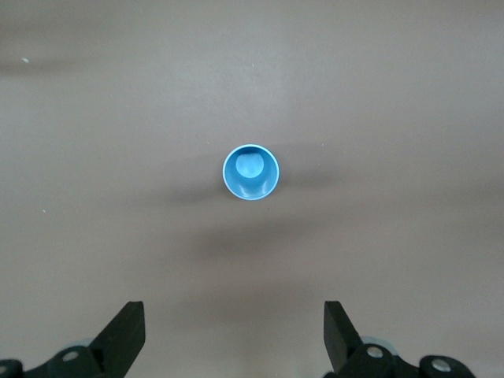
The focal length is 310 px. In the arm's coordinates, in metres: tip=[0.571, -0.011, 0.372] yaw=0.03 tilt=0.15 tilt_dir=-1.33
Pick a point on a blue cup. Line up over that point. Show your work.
Blue cup: pixel (250, 171)
Going straight down, the gripper lands at: (241, 180)
Offset right in the picture ≈ 0.016 m
Offset up in the picture ≈ 0.013 m
Picture right, in the arm's axes = (cos(yaw), sin(yaw)) = (cos(0.03), sin(0.03)) = (1.000, 0.030)
Picture up, in the arm's axes = (-sin(yaw), cos(yaw)) = (-0.030, 1.000)
Move = offset right · picture right + offset up · picture up = 0.016 · (1.000, 0.030) + 0.013 · (-0.030, 1.000) = (0.016, 0.013) m
Target = tip + move = (0.571, -0.011) + (0.016, 0.013) = (0.587, 0.002) m
Distance to move = √(0.016² + 0.013²) = 0.021 m
Lined up to begin with (within 0.02 m)? 0.021 ≥ 0.02, so no
